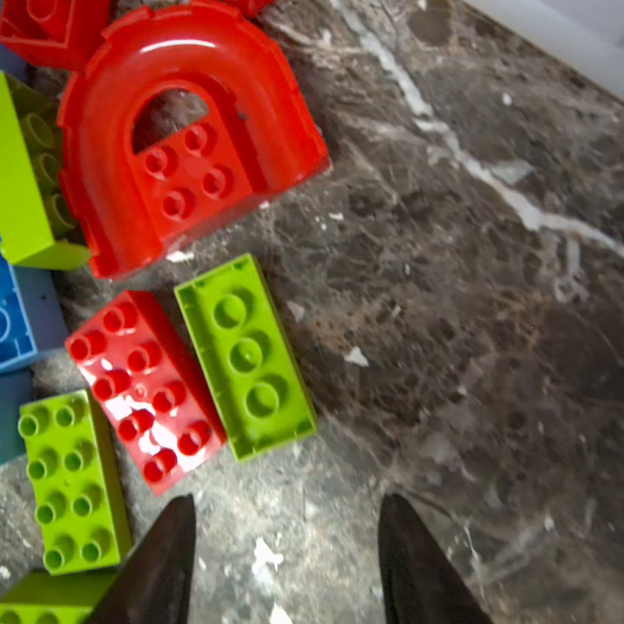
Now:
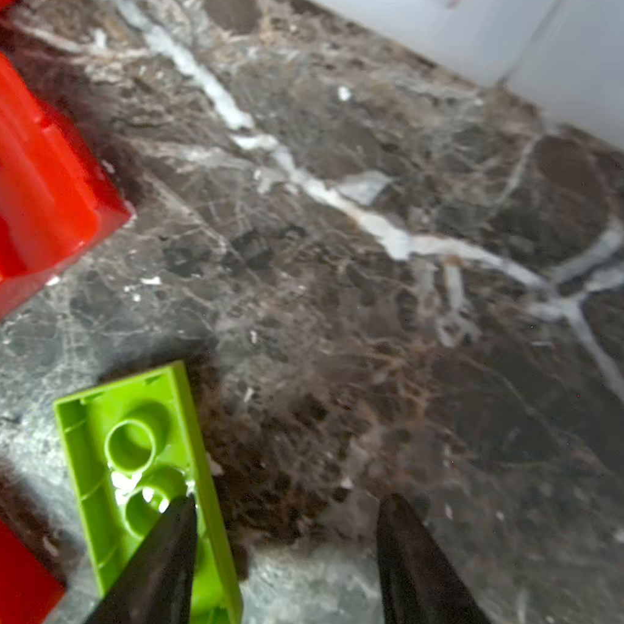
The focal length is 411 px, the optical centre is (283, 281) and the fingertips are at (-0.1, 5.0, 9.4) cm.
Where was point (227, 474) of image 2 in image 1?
[371, 366]
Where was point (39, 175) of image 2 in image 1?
[280, 126]
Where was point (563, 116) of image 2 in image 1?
out of view
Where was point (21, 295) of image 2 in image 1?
[246, 210]
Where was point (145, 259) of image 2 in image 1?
[335, 200]
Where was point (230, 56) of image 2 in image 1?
[422, 61]
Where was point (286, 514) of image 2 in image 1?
[411, 404]
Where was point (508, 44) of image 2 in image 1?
out of view
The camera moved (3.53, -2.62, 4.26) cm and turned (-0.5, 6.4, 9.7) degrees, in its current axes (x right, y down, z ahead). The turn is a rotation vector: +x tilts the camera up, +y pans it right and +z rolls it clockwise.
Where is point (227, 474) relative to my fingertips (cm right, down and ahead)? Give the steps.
Match in image 1: (371, 366)
Lens distortion: small
With the camera's turn undone = (371, 366) rotated by (0.5, -6.4, -9.7) degrees = (336, 349)
Shift in y = 349 - 474 = -125 px
Pixels from centre = 349 - 281 = 68 px
Depth = (focal length * move down - pixels from centre * move ahead) / shift = (411 * (-2.62) - 68 * 4.26) / (-125) = (-1076.82 - 289.68) / (-125) = -1366.5 / (-125) = 10.9 cm
Right of the camera: about -1.5 cm
Down from the camera: about 4.8 cm
From the fingertips = (right, down, depth) - fingertips = (-1.5, 4.8, 10.9) - (-0.1, 5.0, 9.4) = (-1.4, -0.2, 1.5) cm
Would closing now pinch that exact spot? no
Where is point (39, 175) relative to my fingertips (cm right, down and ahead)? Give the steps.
Match in image 1: (280, 126)
Lens distortion: small
With the camera's turn undone = (280, 126) rotated by (0.5, -6.4, -9.7) degrees = (207, 127)
Shift in x = 207 - 39 = 168 px
Pixels from centre = 207 - 283 = -76 px
Depth = (focal length * move right - pixels from centre * move ahead) / shift = (411 * 3.53 - (-76) * 4.26) / 168 = (1450.83 - (-323.76)) / 168 = 1774.59 / 168 = 10.6 cm
Right of the camera = (x - centre x) * depth / focal length = (39 - 283) * 10.6 / 411 = -6.3 cm
Down from the camera = (y - centre y) * depth / focal length = (175 - 281) * 10.6 / 411 = -2.7 cm
From the fingertips = (right, down, depth) - fingertips = (-6.3, -2.7, 10.6) - (-0.1, 5.0, 9.4) = (-6.2, -7.7, 1.2) cm
Would closing now pinch that exact spot? no
